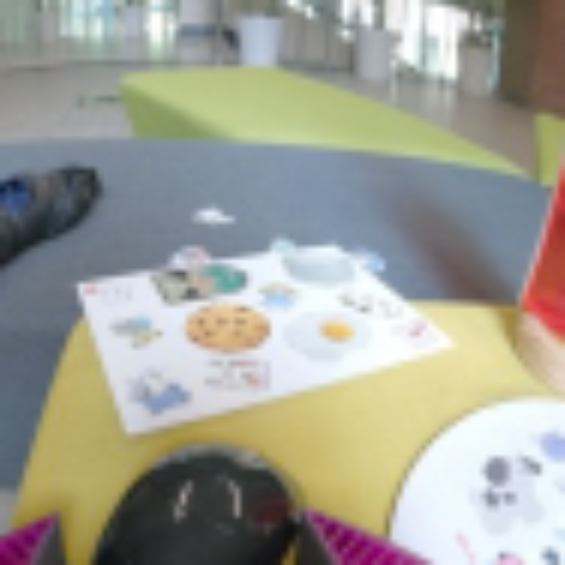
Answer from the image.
**Which of pixel (447,81) or pixel (489,483) is the shorter distance from the camera?**
pixel (489,483)

**How far off is pixel (21,123) from whoever took this picture?**
around 2.30 meters

**Checking: how far is pixel (249,57) from my camera right now?**
around 3.63 meters

**Tell which is farther away: pixel (285,57) or pixel (15,453).**
pixel (285,57)

